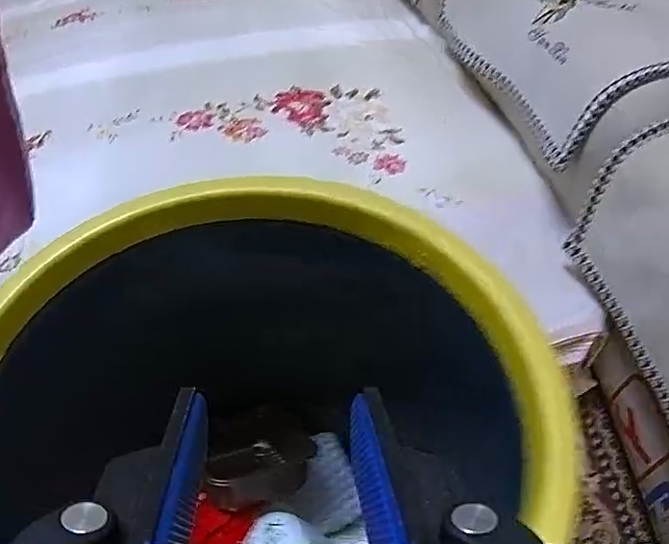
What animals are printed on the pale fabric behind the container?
No animals; the print is flowers.
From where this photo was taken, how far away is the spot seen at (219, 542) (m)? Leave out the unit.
0.277
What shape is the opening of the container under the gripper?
It's round.
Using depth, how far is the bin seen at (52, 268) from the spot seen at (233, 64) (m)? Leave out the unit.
1.141
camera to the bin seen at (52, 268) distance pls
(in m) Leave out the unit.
0.231
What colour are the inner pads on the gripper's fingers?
The pads on the gripper's fingers are blue.
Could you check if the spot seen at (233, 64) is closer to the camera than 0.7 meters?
No
